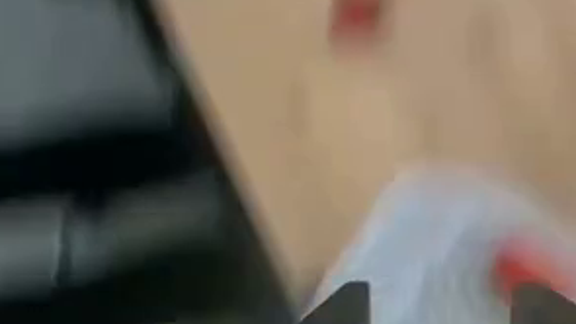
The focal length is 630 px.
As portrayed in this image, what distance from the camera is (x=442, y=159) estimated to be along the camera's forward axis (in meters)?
0.31

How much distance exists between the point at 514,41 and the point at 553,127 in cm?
4.5

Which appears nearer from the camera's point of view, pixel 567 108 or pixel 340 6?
pixel 567 108

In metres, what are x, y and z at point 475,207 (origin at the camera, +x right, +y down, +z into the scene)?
(0.093, 0.023, 0.302)

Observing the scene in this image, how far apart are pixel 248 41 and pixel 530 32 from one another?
153mm

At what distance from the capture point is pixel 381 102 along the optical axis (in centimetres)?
32.5

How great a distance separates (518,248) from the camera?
0.29 metres

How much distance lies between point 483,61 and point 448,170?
5.7 cm

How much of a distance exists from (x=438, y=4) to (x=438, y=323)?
0.524 feet

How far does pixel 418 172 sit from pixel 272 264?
10.7 cm

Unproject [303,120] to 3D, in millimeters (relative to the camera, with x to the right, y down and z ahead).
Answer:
(10, -23, 349)

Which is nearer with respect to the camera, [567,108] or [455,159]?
[567,108]

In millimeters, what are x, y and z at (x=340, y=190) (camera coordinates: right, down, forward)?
(30, 16, 343)

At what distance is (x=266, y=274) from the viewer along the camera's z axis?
0.37 metres

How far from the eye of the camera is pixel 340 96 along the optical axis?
33.7 cm

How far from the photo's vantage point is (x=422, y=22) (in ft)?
1.02

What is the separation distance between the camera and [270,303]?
14.76 inches

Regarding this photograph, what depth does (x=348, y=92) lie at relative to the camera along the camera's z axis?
0.33 m

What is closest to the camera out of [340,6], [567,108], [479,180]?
[567,108]

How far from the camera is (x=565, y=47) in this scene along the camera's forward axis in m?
0.28

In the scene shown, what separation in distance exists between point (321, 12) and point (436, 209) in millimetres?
119

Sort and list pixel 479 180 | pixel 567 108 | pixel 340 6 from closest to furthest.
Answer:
pixel 567 108 → pixel 479 180 → pixel 340 6
